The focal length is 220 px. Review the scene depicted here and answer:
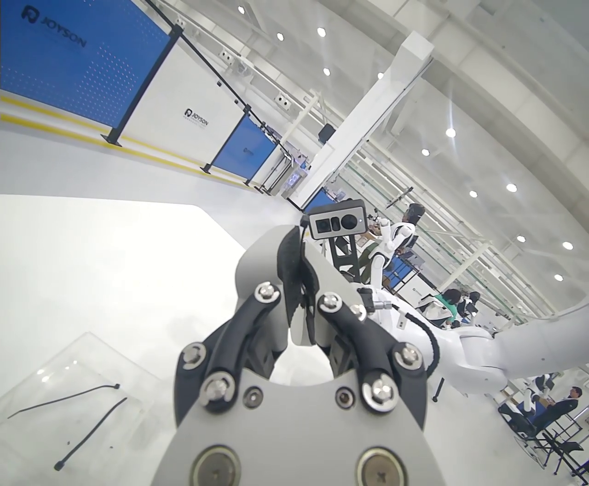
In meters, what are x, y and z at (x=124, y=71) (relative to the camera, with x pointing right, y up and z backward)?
(-1.399, 1.370, -1.625)

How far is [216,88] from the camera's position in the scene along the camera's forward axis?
2516mm

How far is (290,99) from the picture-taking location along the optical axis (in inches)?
199.29

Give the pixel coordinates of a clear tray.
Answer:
(91, 359)

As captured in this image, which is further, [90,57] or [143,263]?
[90,57]

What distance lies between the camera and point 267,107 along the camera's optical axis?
5088mm

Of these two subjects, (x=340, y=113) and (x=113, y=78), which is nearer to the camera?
(x=113, y=78)

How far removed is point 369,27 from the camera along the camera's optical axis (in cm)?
354.5

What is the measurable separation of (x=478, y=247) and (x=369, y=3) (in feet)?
17.73

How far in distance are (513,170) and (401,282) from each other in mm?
2992

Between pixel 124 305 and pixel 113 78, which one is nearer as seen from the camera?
pixel 124 305

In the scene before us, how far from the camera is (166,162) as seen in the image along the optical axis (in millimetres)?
2648

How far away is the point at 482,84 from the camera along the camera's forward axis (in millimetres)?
2949

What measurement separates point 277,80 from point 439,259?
5.91 m

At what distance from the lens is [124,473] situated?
169mm

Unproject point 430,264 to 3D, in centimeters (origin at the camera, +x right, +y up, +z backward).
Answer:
(331.7, -54.4, -549.3)

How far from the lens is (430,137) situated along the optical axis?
4595 mm

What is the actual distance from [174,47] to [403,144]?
496.8 centimetres
